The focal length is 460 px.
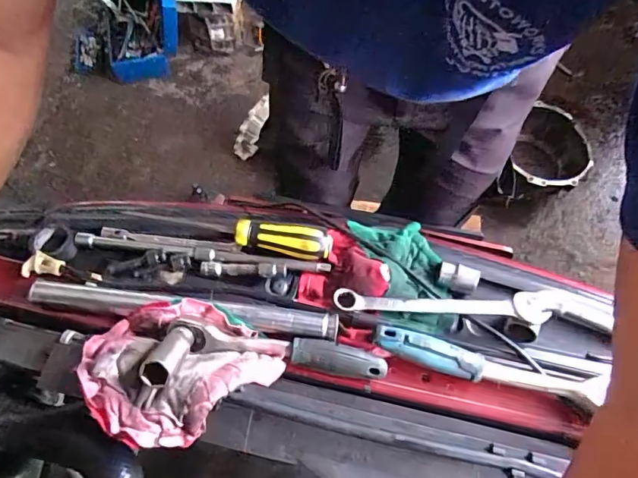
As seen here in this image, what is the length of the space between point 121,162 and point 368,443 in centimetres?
169.0

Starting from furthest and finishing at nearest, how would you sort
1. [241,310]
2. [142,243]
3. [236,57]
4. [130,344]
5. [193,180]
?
[236,57], [193,180], [142,243], [241,310], [130,344]

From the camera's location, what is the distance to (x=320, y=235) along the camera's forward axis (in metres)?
0.498

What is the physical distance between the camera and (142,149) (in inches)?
71.70

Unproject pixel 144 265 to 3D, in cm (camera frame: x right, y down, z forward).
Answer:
(-18.7, 2.8, 47.9)

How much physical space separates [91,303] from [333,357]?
0.819 feet

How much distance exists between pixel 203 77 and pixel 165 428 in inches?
73.39

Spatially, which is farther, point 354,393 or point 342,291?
point 342,291

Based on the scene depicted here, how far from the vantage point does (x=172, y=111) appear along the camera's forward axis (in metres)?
1.910

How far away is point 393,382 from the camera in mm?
432

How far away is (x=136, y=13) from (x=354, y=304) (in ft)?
6.597

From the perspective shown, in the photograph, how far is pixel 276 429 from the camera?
384 millimetres

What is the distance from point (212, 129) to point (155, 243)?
1509 millimetres

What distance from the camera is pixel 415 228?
527 millimetres

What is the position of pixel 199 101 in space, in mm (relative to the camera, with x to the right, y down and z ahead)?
(-518, -595, 1950)

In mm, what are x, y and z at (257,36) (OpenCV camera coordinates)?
(-271, -893, 2005)

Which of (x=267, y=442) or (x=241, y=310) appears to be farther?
(x=241, y=310)

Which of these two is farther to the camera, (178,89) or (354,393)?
(178,89)

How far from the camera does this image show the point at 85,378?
0.350 meters

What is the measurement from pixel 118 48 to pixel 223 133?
586 mm

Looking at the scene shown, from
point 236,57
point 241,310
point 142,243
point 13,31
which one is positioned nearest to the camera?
point 13,31

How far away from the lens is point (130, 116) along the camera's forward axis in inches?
72.21

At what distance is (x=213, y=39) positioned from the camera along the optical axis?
197.1cm
